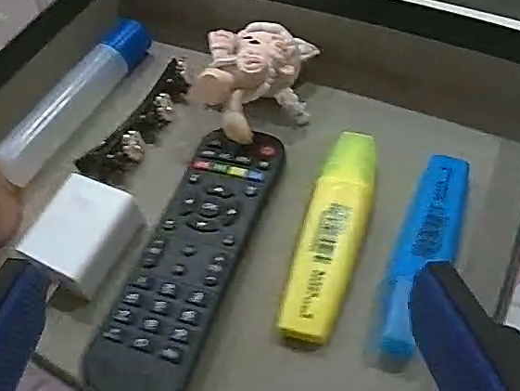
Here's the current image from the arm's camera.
Prompt: From the camera's view, which side of the blue highlighter at (437, 207) should you push, right or left, to slide it toward the yellow highlighter at (339, 207)?
Response: Right

Prompt: Suppose someone mistakenly exchanged the positions of the black remote and the yellow highlighter at (339, 207). Would the black remote end up on the left or right of the yellow highlighter at (339, 207) from this camera's view?
Response: Right

Prompt: Sweeping your gaze down the frame from its upper edge, which would you notice first, the white charger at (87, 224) or the black remote?
Response: The white charger

Prompt: Pick the item nearer the photo's right edge: the white charger or the blue highlighter at (437, 207)?
Response: The blue highlighter

